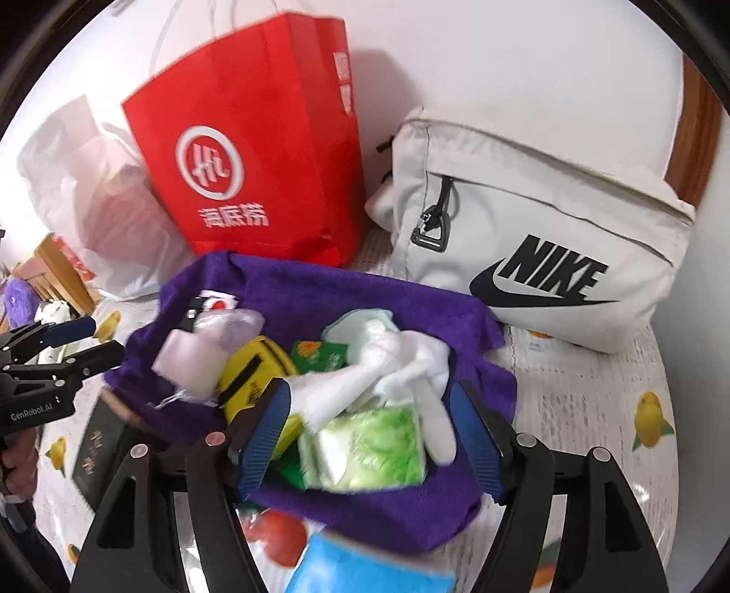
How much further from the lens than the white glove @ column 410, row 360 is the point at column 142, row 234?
85 mm
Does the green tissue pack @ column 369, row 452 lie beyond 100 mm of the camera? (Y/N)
Y
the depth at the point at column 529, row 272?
198 mm
